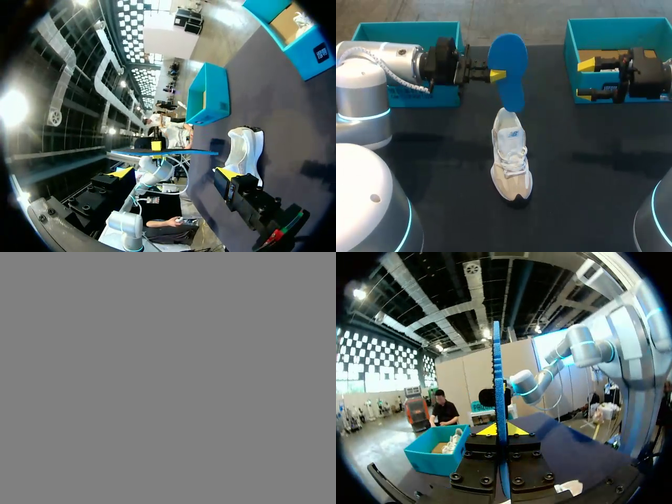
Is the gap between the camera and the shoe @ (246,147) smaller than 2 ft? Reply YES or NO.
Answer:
YES
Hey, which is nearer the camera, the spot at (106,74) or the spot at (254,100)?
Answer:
the spot at (254,100)
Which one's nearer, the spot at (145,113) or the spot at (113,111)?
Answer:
the spot at (113,111)
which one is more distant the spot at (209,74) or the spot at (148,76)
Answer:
the spot at (148,76)
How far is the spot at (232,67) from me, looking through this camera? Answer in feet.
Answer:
1.6 ft
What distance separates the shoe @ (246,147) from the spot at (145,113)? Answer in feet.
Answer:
27.8 ft
